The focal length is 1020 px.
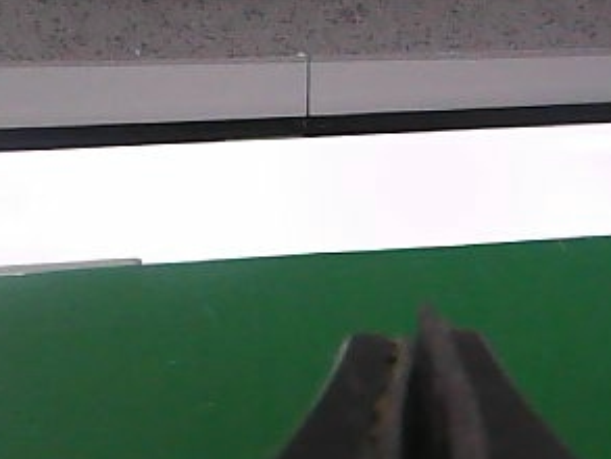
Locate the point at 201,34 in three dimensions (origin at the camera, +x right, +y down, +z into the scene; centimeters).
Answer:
(-5.4, -10.1, 53.1)

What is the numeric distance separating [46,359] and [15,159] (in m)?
0.219

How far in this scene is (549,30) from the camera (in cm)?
54.8

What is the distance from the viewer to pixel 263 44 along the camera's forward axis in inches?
21.20

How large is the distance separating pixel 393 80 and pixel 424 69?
0.062 ft

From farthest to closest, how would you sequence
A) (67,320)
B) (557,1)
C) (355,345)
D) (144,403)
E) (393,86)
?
(393,86), (557,1), (67,320), (144,403), (355,345)

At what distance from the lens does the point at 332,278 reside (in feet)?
1.325

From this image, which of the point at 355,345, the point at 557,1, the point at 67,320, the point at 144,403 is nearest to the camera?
the point at 355,345

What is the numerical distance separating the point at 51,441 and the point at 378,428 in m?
0.278

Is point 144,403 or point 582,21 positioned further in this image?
point 582,21

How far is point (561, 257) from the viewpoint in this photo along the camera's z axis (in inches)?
16.25

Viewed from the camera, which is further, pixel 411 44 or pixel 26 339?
pixel 411 44

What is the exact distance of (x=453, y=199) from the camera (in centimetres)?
54.6

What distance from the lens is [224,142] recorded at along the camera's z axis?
582 mm

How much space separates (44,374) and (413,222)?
0.225m

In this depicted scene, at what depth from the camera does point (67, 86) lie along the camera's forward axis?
55.7 cm

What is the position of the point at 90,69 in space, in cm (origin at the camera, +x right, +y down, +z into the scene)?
(-11.2, -8.4, 54.9)

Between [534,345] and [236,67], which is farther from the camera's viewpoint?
[236,67]

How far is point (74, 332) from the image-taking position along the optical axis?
38.4 centimetres

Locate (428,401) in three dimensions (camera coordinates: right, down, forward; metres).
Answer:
(0.013, 0.018, 0.107)

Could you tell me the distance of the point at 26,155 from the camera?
56.8 centimetres

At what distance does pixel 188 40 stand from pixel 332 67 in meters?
0.081

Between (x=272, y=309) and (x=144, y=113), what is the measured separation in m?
0.219
